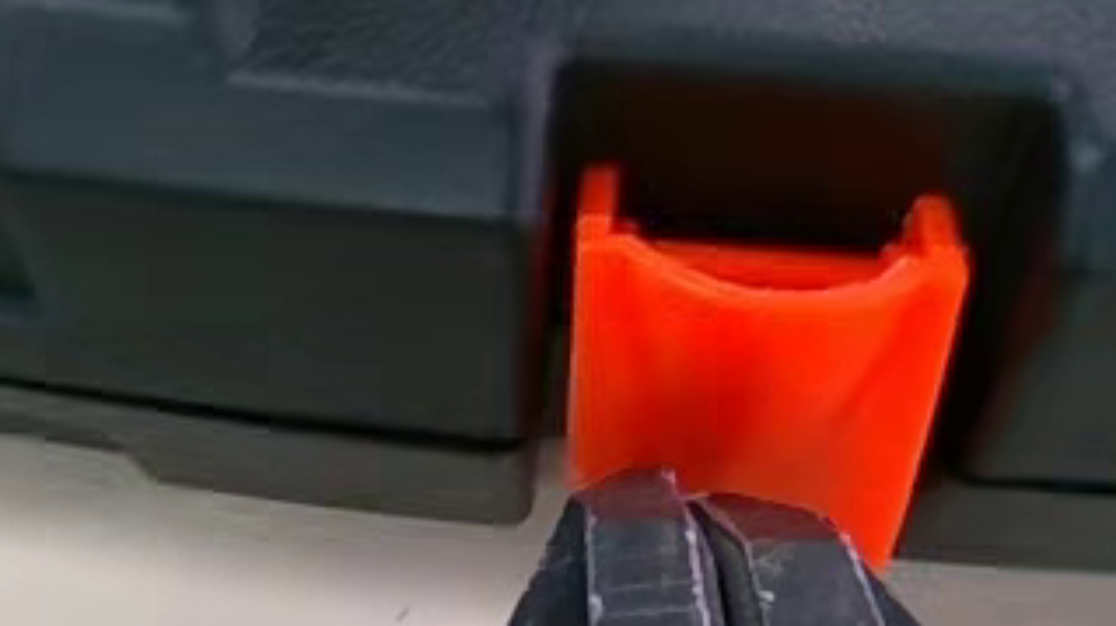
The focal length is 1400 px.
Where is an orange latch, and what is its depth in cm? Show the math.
Pixel: (757, 368)
Endpoints: (577, 352), (943, 384)
Size in pixels = √((943 - 577)² + (384 - 352)²) = 367 px
Physical size ≈ 2.5 cm
Distance = focal length · physical size / size in pixels = 1400 · 2.5 / 367 = 9.5 cm
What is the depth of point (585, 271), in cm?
8.8
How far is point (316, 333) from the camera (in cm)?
10.1
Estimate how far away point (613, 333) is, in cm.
9.2
